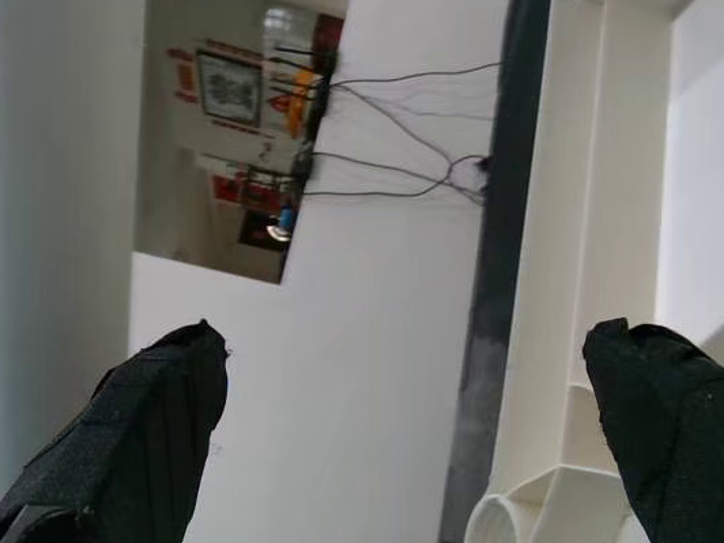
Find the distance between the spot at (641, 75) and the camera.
about 24.3cm
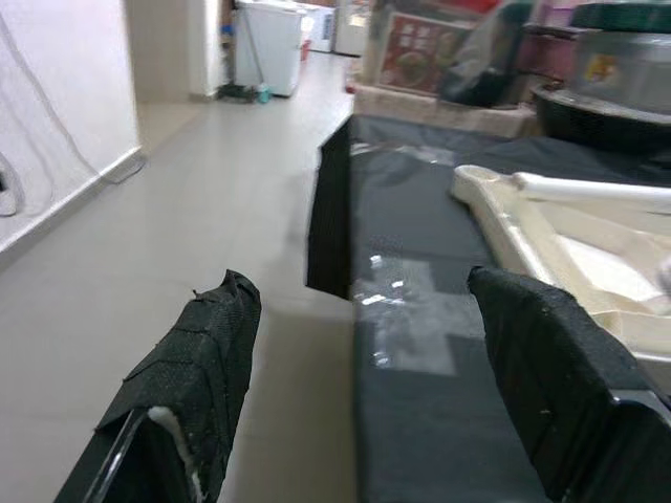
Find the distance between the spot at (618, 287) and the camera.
about 42.6cm
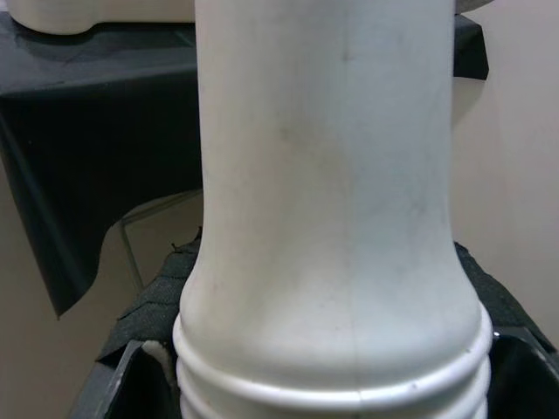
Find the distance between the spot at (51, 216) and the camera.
about 20.7cm
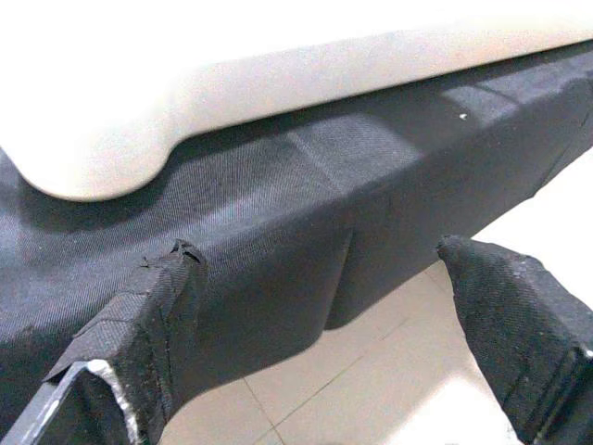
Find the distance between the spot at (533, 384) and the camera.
about 6.8cm
